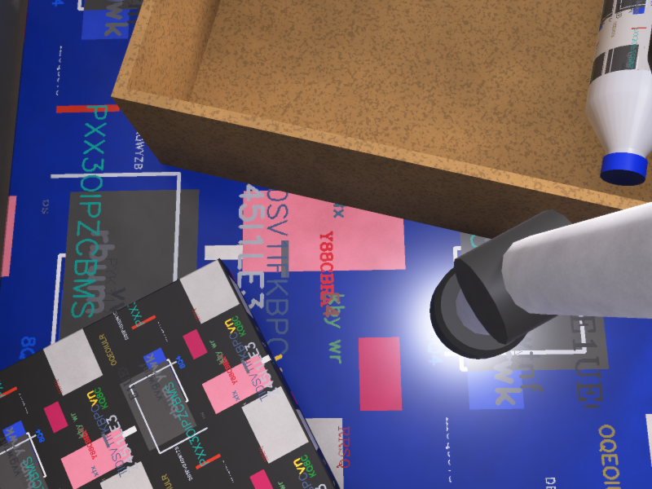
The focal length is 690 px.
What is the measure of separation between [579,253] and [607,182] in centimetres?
30.2

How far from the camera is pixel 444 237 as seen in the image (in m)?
0.52

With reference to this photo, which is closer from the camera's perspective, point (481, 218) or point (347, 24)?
point (481, 218)

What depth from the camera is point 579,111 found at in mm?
539

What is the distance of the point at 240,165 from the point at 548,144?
23.7 centimetres

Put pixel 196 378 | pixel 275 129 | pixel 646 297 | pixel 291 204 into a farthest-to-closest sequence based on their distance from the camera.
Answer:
1. pixel 291 204
2. pixel 196 378
3. pixel 275 129
4. pixel 646 297

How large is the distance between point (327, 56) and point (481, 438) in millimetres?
315

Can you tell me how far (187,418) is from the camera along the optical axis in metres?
0.45

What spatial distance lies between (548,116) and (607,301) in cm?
32.9

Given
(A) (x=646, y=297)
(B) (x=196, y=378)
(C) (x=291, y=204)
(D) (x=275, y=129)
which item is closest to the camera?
(A) (x=646, y=297)

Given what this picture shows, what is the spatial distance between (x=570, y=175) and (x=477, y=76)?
10.7 centimetres

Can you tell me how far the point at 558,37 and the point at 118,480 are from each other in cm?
46.3

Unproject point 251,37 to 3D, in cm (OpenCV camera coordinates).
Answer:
(-6.1, -16.8, 56.1)

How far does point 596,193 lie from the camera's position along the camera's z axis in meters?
0.40

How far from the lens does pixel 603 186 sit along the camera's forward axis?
525 mm

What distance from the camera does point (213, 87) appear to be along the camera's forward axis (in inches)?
21.73

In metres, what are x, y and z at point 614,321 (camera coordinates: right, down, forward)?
(0.211, 0.056, 0.504)

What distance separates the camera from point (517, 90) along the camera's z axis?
545 millimetres

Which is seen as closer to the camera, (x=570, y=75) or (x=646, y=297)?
(x=646, y=297)

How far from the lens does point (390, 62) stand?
1.814 ft

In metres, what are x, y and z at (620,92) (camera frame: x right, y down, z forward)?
(0.204, -0.105, 0.478)

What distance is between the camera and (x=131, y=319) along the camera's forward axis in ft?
1.51

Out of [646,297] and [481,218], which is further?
[481,218]
